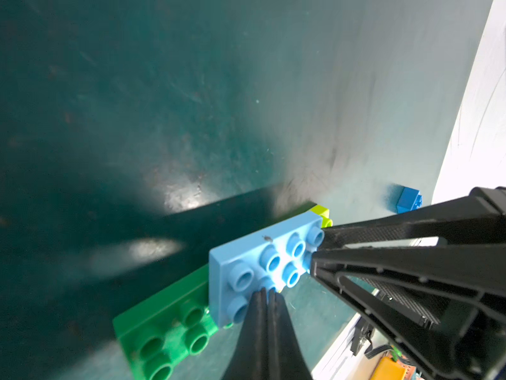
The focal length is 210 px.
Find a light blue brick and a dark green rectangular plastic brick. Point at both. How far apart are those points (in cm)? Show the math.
Light blue brick: at (257, 261), depth ≈ 8.9 cm
Dark green rectangular plastic brick: at (164, 330), depth ≈ 7.7 cm
Difference in the image plane ≈ 3.8 cm
Depth difference = 8.9 - 7.7 = 1.2 cm
Distance = √(difference in the image plane² + depth difference²) = √(3.8² + 1.2²) = 4.0 cm
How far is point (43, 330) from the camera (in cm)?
6.3
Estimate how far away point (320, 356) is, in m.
0.25
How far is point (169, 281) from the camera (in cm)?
8.6
